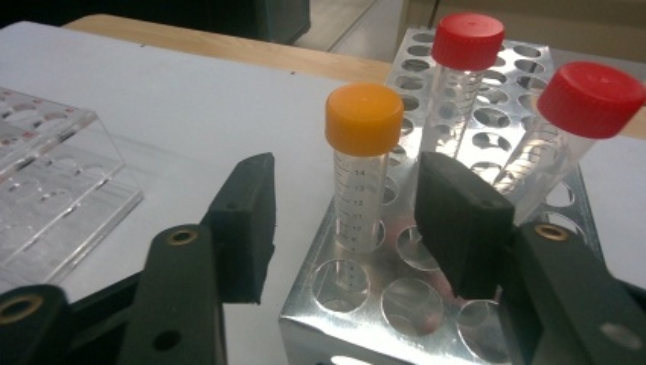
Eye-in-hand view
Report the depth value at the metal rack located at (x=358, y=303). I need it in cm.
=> The metal rack located at (x=358, y=303) sits about 10.6 cm away.
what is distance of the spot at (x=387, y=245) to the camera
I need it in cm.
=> The camera is 12.0 cm from the spot at (x=387, y=245).
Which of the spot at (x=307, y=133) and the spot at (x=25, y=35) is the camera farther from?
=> It would be the spot at (x=25, y=35).
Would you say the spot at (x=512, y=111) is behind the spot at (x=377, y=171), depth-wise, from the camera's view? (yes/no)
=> yes
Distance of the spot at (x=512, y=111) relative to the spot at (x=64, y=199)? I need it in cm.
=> About 25.5 cm, straight-line.
